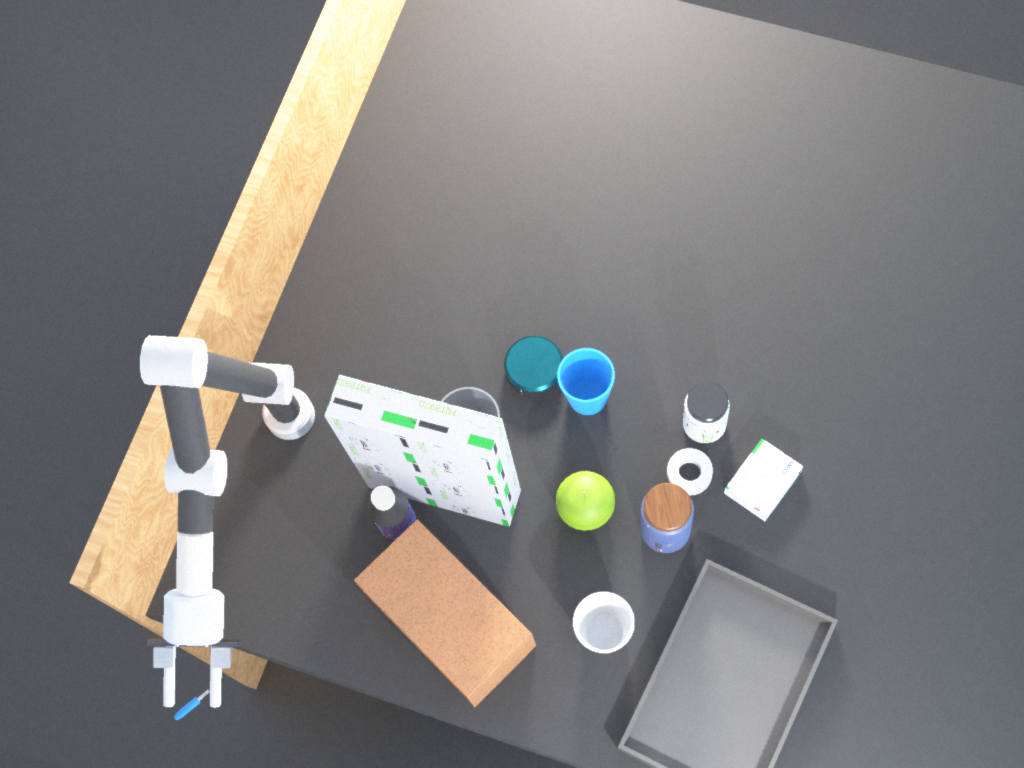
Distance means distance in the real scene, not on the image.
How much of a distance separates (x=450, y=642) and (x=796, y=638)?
464mm

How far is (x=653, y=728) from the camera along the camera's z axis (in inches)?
77.11

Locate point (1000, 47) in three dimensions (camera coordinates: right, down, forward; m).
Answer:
(0.989, -0.681, 3.007)

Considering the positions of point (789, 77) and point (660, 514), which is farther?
point (789, 77)

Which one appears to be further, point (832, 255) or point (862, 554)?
point (832, 255)

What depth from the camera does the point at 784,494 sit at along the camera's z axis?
6.729 feet

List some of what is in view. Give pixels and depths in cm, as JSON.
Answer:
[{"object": "can", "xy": [533, 366], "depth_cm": 210.7}]

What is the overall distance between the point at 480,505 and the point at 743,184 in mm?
641

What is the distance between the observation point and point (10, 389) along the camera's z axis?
2922 millimetres

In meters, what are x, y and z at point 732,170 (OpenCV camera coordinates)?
(0.330, -0.320, 2.225)

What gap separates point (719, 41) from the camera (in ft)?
7.55

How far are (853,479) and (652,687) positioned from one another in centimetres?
40.1

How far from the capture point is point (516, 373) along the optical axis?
6.909 ft

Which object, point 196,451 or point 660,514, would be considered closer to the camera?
point 196,451

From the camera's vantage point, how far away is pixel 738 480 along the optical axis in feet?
6.68

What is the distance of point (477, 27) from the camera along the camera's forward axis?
234.3 centimetres

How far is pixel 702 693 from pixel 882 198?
77.7 cm

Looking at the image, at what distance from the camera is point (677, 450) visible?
2086mm
